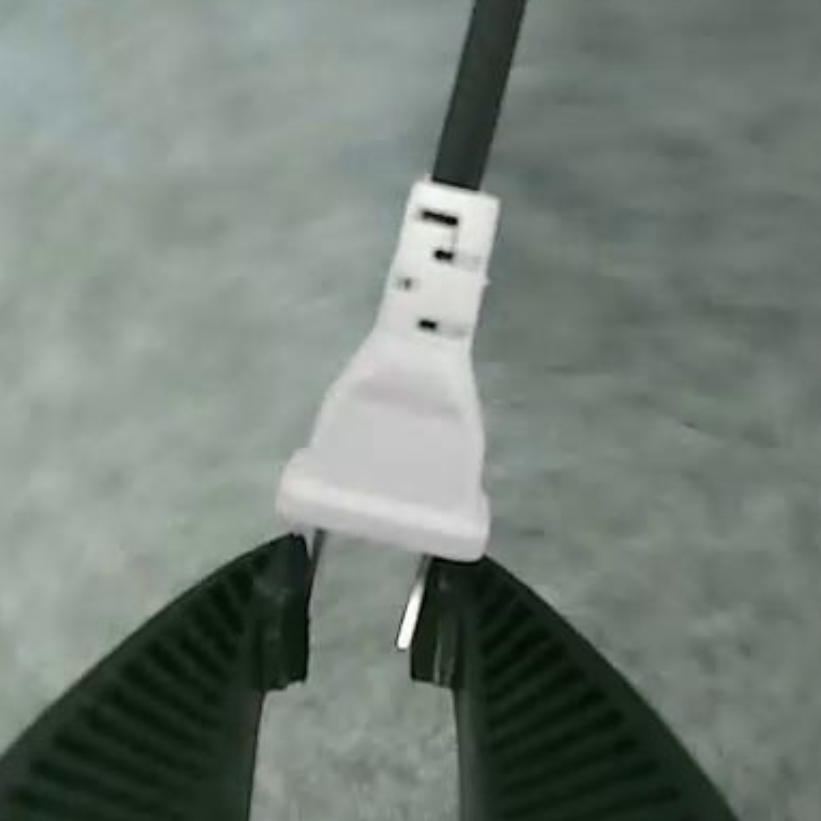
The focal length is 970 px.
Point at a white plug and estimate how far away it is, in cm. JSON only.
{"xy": [391, 466], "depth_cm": 11.9}
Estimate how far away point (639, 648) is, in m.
0.170
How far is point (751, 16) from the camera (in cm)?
13.7
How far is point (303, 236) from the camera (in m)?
0.151
